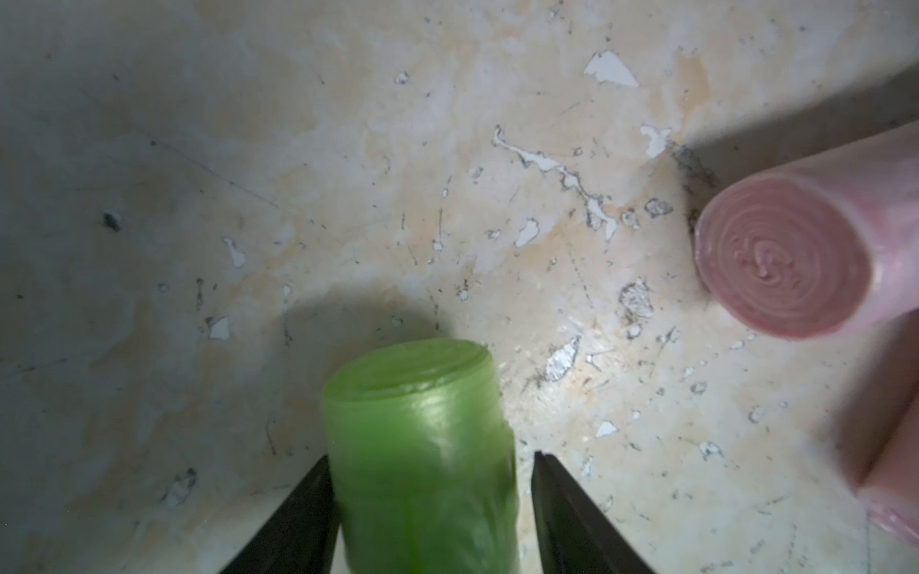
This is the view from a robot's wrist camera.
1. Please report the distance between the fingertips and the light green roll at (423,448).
Roughly 29 millimetres.
